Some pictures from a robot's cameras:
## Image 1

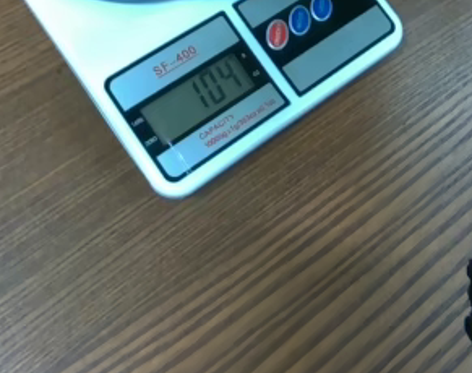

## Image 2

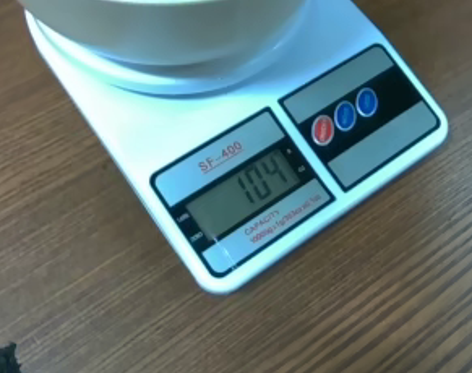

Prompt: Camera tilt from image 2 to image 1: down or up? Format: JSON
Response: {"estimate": "down"}

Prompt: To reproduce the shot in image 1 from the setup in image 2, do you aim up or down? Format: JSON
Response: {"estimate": "down"}

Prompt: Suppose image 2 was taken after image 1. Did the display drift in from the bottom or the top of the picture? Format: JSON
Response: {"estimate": "the top"}

